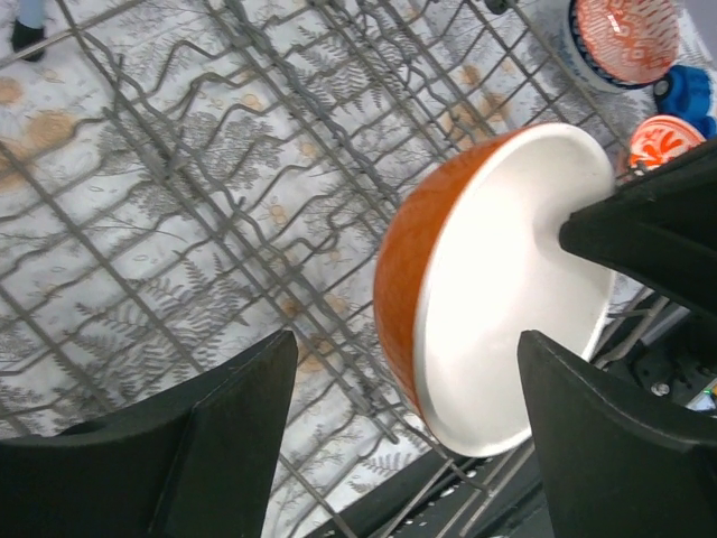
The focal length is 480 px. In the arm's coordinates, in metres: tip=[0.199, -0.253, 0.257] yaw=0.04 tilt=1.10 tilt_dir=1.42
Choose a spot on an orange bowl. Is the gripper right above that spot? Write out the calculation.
Orange bowl: pixel (478, 279)
Going straight down, the gripper lands at: (409, 334)
Error right in the image ~ 0.043 m
Error up in the image ~ 0.026 m
Image right, in the arm's axes = (cos(yaw), sin(yaw)) = (cos(0.04), sin(0.04)) = (0.999, 0.040)
Image up, in the arm's axes = (-sin(yaw), cos(yaw)) = (-0.040, 0.999)
Move = error right * image right + error up * image up = 0.043 * (0.999, 0.040) + 0.026 * (-0.040, 0.999) = (0.042, 0.028) m
Target = tip + move = (0.199, -0.253) + (0.042, 0.028) = (0.241, -0.225) m
Length of the move = sqrt(0.042**2 + 0.028**2) = 0.050 m
Lined up (within 0.02 m)? 0.050 >= 0.02, so no
